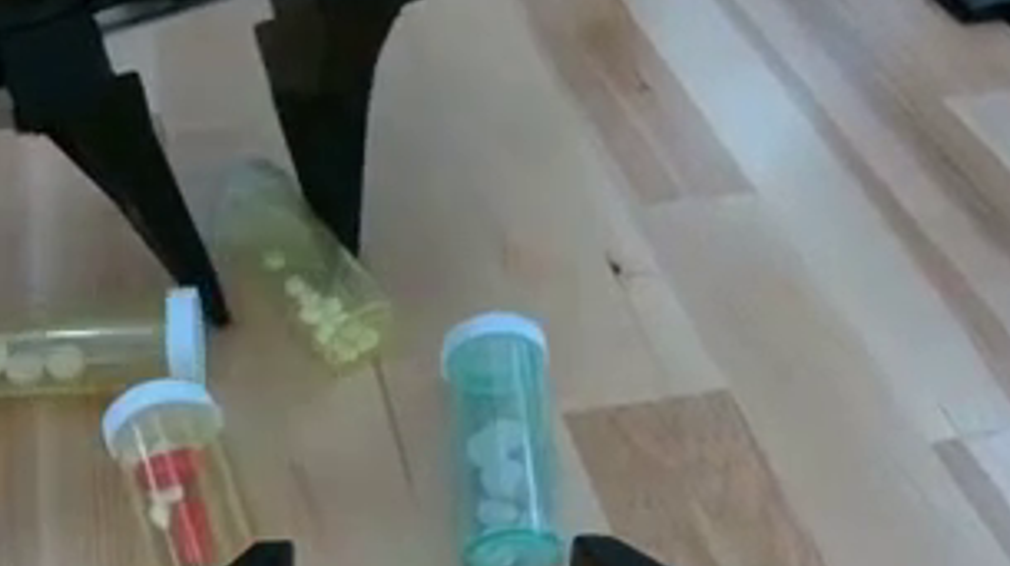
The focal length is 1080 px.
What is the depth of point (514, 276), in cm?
30.7
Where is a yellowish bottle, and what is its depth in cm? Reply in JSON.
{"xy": [97, 352], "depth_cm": 27.3}
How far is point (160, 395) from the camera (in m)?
0.242
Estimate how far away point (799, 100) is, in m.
0.367
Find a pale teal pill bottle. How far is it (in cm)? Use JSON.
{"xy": [495, 355], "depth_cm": 25.8}
